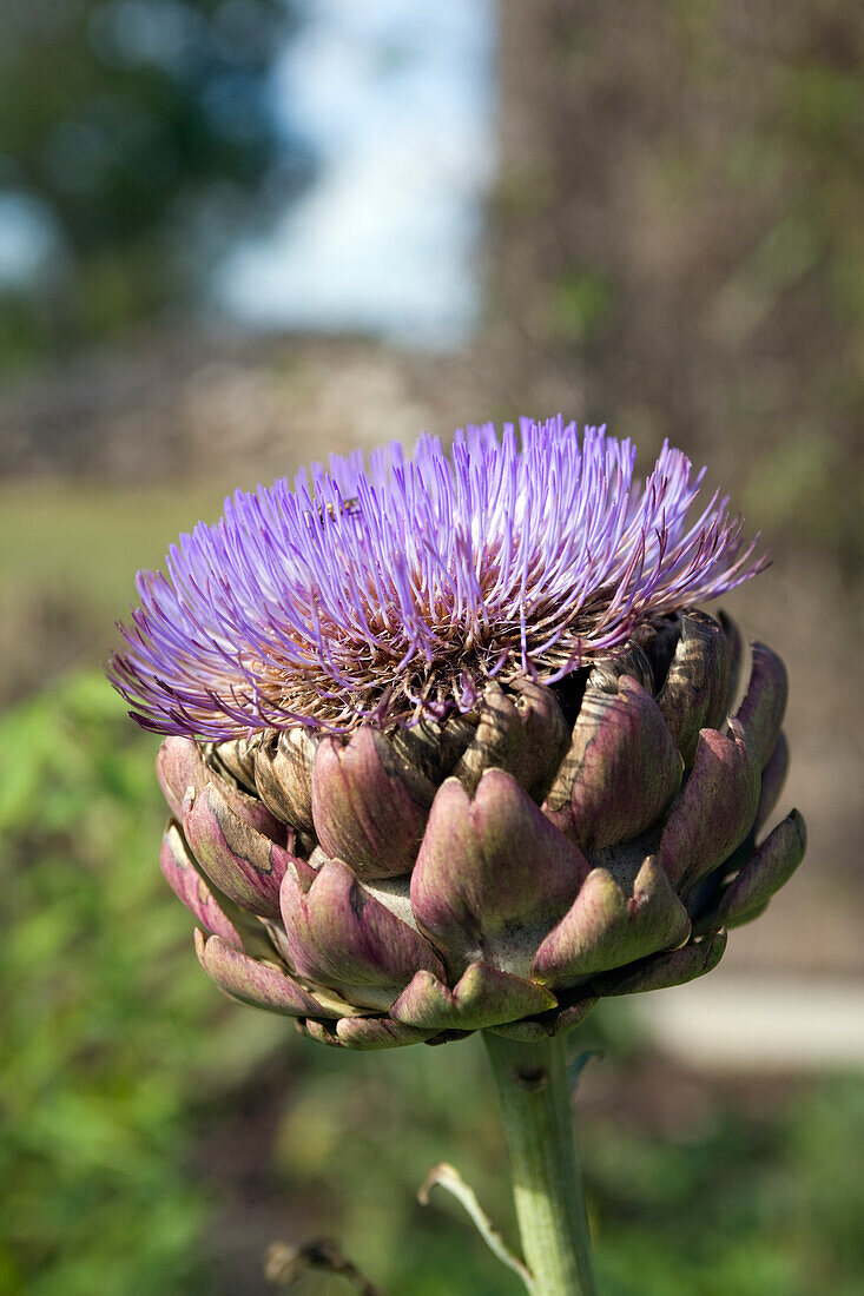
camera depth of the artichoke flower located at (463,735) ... 0.299 meters
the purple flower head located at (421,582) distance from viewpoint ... 0.317 meters
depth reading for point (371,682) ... 0.312 meters
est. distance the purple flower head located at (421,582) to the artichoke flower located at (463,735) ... 0.033 meters
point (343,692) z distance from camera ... 0.315 meters
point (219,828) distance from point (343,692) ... 0.033 meters
